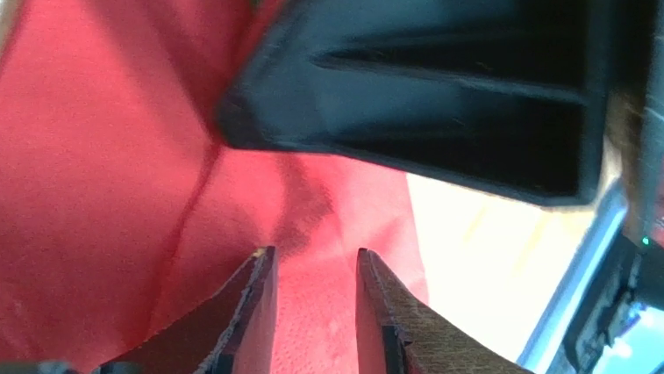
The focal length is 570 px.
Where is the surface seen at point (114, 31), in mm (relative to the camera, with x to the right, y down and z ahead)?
(-43, -31, 112)

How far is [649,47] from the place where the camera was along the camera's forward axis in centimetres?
7.1

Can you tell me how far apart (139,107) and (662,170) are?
9.6cm

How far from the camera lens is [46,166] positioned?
0.108 m

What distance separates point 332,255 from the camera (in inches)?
7.03

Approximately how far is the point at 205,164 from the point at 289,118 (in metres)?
0.027

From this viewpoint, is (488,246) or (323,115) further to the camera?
(488,246)

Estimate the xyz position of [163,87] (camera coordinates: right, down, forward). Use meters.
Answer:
(-0.036, -0.022, 0.122)

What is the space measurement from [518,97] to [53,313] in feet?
0.336

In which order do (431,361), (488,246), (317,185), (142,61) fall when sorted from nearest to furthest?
1. (431,361)
2. (142,61)
3. (317,185)
4. (488,246)

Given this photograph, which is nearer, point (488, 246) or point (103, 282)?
point (103, 282)

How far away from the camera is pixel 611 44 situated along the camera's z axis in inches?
3.00

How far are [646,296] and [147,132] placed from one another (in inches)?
15.81

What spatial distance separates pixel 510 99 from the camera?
106 mm

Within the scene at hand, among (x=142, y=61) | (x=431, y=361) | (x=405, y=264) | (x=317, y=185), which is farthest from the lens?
(x=405, y=264)

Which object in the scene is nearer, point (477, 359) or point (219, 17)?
point (477, 359)

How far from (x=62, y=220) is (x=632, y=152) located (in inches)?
4.07

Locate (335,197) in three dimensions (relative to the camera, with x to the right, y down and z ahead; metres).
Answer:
(0.001, 0.003, 0.174)

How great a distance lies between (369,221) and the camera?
0.190 metres

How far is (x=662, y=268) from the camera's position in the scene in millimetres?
398

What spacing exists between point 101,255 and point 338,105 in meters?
0.060

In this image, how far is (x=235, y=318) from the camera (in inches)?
3.73

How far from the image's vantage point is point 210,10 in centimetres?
12.6
